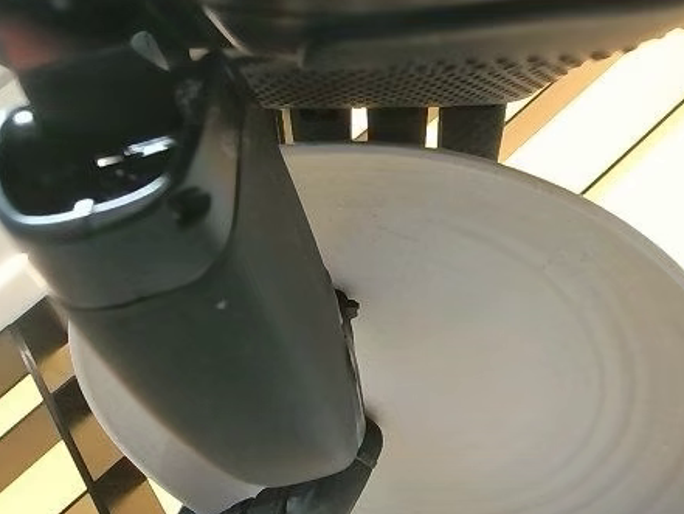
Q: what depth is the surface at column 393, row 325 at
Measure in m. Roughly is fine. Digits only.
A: 0.13
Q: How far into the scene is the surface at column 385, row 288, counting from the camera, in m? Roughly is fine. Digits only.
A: 0.13
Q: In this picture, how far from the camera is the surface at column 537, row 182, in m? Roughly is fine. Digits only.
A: 0.09
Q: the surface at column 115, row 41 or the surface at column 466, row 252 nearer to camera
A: surface at column 115, row 41
